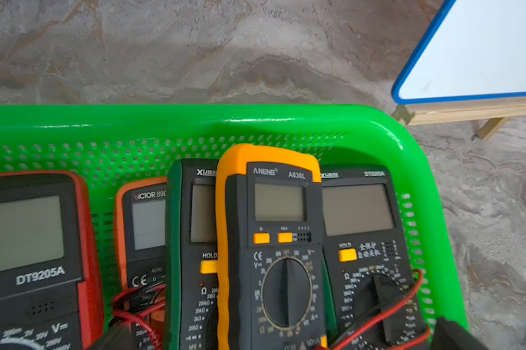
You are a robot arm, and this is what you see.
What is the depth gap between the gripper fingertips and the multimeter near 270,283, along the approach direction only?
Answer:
6.6 cm
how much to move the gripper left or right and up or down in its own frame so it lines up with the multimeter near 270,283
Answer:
Left: 0.6 cm and down: 5.1 cm
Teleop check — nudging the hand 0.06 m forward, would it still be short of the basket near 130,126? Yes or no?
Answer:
Yes
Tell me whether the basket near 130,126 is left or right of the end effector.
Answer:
Left
